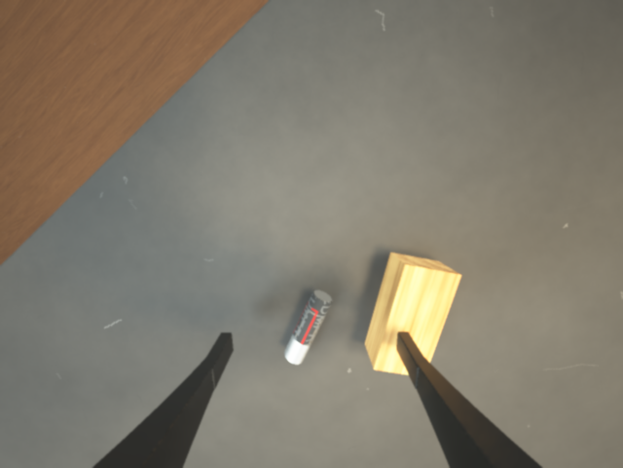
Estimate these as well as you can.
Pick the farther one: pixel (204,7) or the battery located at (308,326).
Of pixel (204,7) and the battery located at (308,326), the one with the larger depth is pixel (204,7).
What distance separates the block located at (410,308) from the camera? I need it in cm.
The block located at (410,308) appears at a camera distance of 13.4 cm.
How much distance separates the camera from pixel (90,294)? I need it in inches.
The estimated depth of pixel (90,294) from the camera is 6.0 in.
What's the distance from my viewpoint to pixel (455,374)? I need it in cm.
Looking through the camera, pixel (455,374) is about 17.3 cm away.
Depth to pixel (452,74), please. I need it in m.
Looking through the camera, pixel (452,74) is about 0.127 m away.
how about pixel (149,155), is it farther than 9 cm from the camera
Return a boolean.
True
